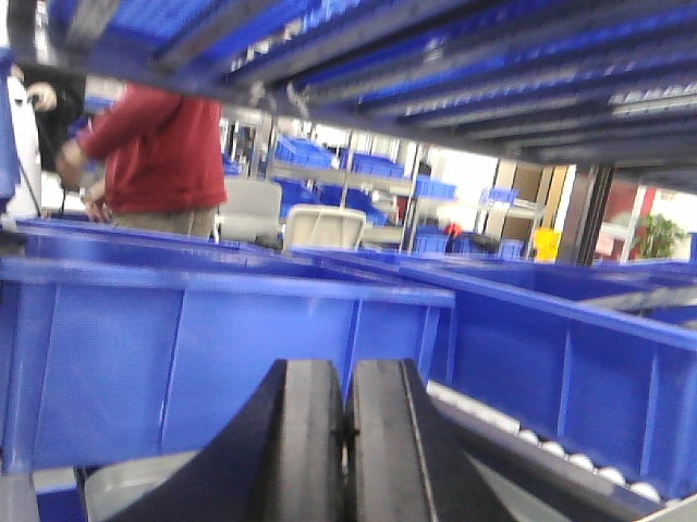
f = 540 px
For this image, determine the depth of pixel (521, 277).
1.096 metres
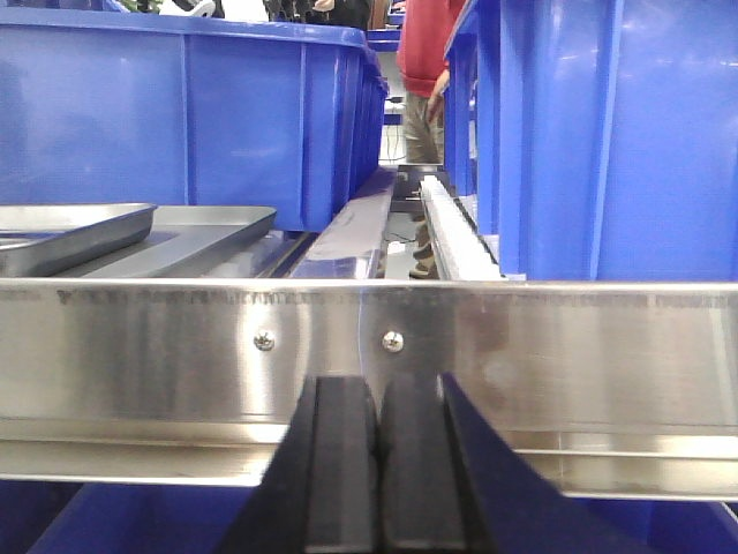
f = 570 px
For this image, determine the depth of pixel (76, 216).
0.470 metres
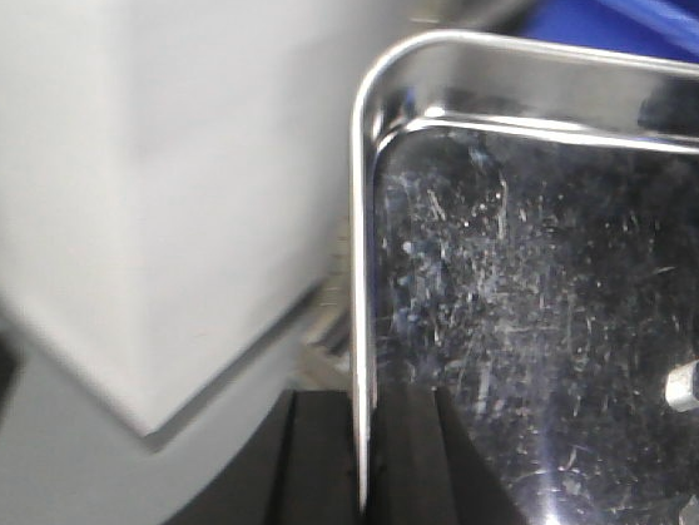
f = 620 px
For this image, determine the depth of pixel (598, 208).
0.204 metres
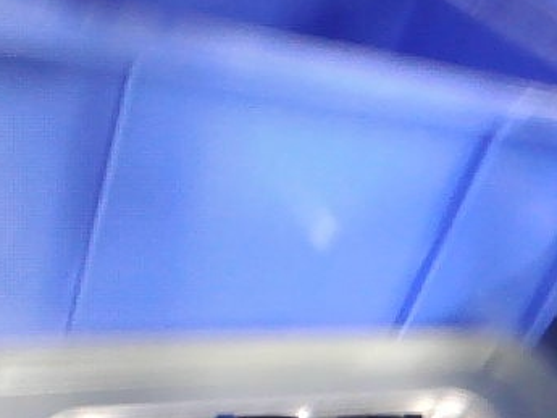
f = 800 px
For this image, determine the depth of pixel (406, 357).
0.435 metres
